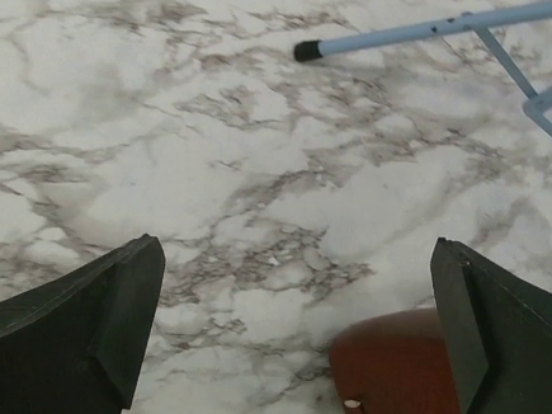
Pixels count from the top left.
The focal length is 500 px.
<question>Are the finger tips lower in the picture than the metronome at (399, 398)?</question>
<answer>no</answer>
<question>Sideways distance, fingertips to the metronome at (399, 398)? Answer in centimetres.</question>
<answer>right: 5.9</answer>
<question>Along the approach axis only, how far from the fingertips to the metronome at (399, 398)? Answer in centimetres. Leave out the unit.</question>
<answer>2.1</answer>
